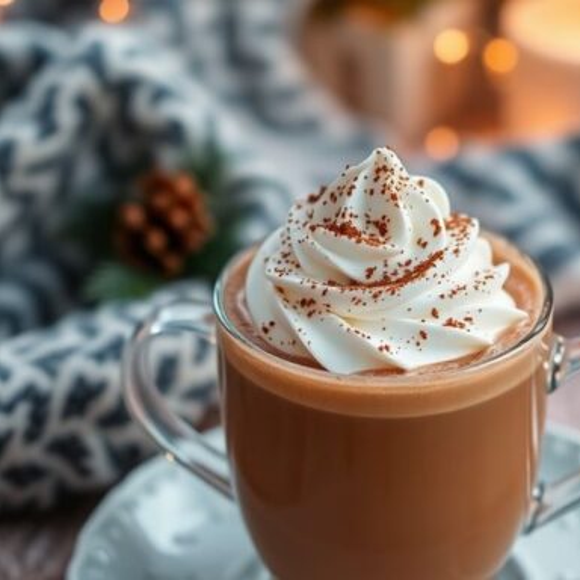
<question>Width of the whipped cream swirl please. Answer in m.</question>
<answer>0.062 m</answer>
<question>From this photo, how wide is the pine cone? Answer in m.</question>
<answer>0.034 m</answer>
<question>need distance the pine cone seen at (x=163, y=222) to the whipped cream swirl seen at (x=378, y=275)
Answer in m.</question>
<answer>0.173 m</answer>
